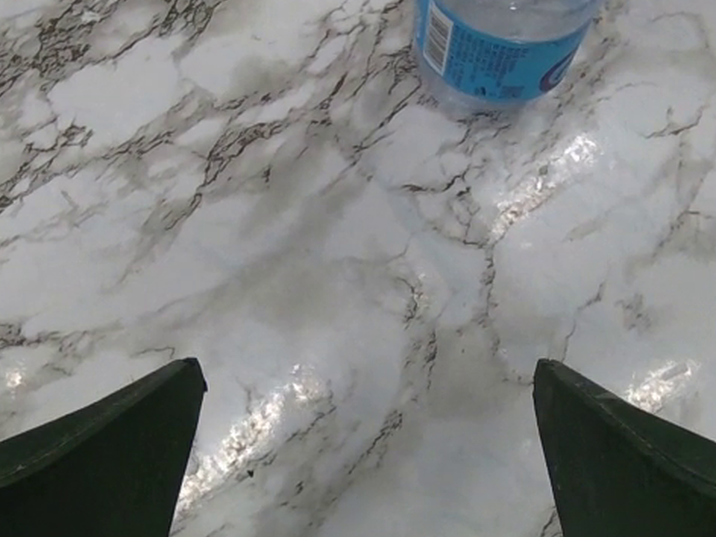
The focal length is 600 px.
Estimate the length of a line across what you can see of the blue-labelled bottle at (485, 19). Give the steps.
True span ≈ 6.3 cm
Edge pixels: (417, 19), (590, 19)
Apparent span = 590 - 417 = 173 px
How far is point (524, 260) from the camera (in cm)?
25.4
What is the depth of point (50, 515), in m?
0.085
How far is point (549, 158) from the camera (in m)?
0.263
